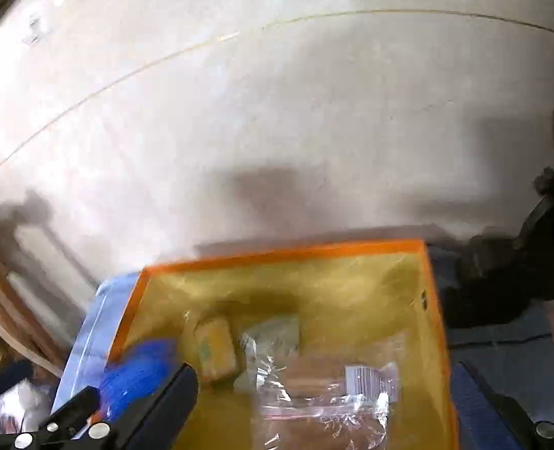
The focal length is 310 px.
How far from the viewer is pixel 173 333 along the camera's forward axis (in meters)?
0.379

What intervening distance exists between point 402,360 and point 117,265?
0.475 m

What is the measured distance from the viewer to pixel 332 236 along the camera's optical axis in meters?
0.366

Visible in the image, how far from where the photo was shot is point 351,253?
11.99 inches

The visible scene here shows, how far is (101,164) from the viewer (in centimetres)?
35.6

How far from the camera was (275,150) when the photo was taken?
307 mm

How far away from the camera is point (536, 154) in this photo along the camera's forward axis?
0.232 m

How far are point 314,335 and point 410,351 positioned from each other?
0.383 ft

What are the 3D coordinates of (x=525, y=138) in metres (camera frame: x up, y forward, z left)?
(0.097, 0.228, -0.235)

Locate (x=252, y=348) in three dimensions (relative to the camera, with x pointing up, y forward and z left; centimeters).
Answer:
(-14.9, 36.1, 3.3)

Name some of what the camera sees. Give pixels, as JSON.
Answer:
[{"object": "barcode label", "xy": [361, 381]}]

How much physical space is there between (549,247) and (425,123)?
16.7 centimetres

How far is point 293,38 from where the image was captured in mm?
229

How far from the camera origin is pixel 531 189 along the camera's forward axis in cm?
25.7

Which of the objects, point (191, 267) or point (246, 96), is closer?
point (246, 96)

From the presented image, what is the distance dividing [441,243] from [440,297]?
65mm

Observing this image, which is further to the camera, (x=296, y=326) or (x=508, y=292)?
(x=296, y=326)

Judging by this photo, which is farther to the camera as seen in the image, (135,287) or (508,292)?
(135,287)
